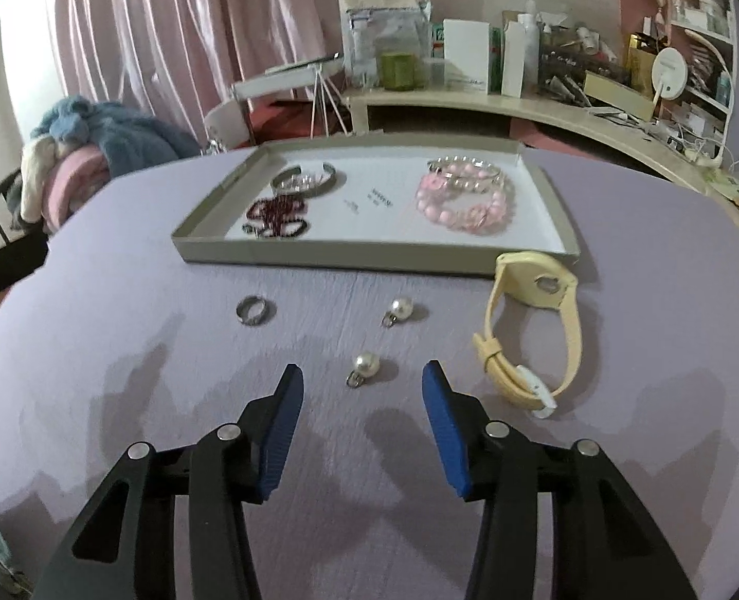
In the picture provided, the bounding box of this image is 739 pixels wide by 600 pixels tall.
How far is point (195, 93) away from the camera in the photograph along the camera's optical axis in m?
0.843

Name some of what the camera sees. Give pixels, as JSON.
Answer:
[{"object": "lilac table", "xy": [646, 316]}]

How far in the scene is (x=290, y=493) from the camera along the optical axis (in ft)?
0.392

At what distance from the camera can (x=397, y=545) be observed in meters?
0.101

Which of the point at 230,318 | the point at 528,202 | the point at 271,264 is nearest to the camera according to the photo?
the point at 230,318

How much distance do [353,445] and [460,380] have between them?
0.061 m

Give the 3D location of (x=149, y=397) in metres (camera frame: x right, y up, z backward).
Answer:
(-0.134, -0.061, -0.154)

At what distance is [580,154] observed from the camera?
1.640ft

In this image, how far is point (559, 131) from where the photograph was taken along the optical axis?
533 millimetres

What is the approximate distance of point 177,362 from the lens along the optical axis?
171mm

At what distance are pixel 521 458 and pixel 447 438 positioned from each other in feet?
0.077

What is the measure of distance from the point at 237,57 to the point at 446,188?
987 mm

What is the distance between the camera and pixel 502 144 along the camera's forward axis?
0.288 m

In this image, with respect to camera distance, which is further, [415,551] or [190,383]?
[190,383]

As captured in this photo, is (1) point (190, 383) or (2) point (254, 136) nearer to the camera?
(1) point (190, 383)

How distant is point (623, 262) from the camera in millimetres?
192

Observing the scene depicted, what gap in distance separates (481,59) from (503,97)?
0.345ft

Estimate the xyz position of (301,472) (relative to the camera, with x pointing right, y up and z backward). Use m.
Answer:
(-0.030, -0.078, -0.126)
